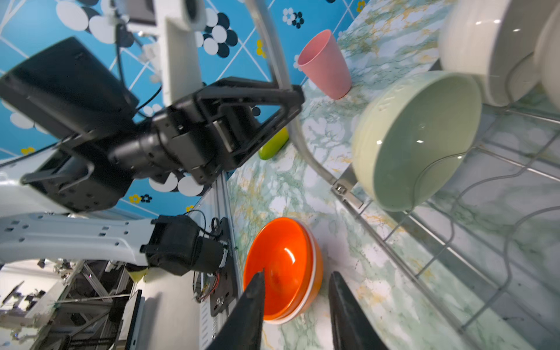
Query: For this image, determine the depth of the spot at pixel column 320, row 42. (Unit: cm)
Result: Maybe 39.2cm.
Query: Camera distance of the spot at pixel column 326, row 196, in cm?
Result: 32.4cm from the camera.
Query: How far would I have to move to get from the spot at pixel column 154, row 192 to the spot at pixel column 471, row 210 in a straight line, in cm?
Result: roughly 79.6cm
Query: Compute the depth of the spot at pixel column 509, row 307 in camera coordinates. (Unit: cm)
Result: I'd estimate 15.4cm.
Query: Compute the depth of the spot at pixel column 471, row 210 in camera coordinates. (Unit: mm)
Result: The spot at pixel column 471, row 210 sits about 195mm away.
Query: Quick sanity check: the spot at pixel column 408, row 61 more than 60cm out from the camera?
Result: No
